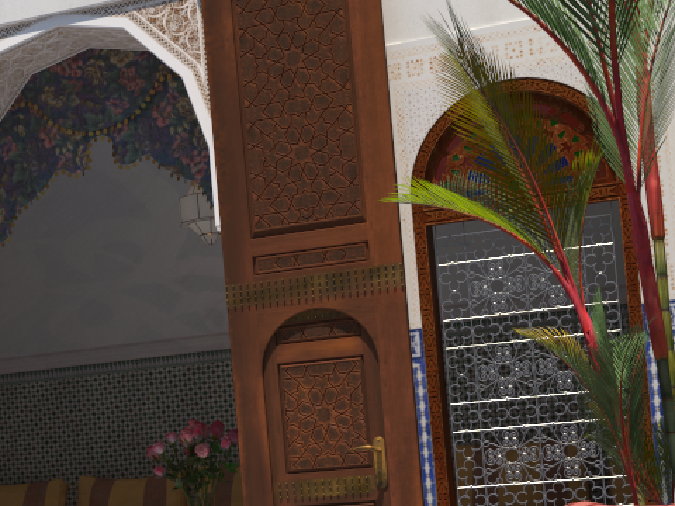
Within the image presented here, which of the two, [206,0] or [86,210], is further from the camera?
[86,210]

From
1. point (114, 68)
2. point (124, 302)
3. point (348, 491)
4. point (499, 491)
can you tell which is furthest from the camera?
point (124, 302)

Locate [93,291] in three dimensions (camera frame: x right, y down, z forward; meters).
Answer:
(-1.32, 0.20, 6.65)

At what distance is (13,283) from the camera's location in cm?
677

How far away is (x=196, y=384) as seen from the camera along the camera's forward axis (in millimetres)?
6441

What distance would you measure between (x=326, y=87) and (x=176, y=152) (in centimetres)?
72

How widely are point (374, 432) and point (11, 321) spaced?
11.5ft

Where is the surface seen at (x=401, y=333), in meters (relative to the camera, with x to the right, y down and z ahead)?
(0.20, 0.25, 3.81)

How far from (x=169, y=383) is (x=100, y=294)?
628mm

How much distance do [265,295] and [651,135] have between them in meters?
1.44

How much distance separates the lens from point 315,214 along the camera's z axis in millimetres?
3934

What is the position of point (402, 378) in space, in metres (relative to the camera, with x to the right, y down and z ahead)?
(0.20, 0.38, 3.79)

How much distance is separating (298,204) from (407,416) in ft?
2.47

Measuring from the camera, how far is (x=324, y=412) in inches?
152

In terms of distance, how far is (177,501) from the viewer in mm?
6172

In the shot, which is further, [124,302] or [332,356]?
[124,302]

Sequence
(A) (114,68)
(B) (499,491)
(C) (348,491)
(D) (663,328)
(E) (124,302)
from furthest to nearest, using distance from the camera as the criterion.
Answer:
(E) (124,302), (B) (499,491), (A) (114,68), (C) (348,491), (D) (663,328)

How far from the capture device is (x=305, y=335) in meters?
3.90

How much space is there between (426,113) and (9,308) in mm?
3567

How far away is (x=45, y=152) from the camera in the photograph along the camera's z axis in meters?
4.57

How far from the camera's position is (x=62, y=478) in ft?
21.5

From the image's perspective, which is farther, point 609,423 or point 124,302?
point 124,302

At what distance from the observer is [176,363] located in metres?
6.48
